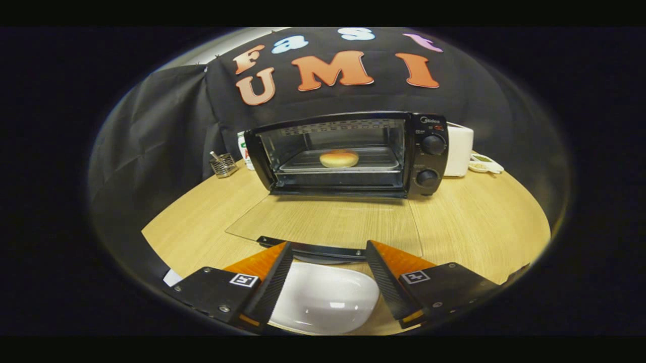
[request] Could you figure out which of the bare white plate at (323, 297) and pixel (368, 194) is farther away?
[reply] pixel (368, 194)
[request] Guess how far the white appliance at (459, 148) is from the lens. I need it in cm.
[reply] roughly 29.0 centimetres
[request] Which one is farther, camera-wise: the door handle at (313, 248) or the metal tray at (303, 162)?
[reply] the metal tray
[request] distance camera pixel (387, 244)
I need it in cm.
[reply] roughly 21.5 centimetres
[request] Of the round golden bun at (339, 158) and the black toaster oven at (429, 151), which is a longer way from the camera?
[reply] the round golden bun
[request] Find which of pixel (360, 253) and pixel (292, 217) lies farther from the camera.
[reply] pixel (292, 217)
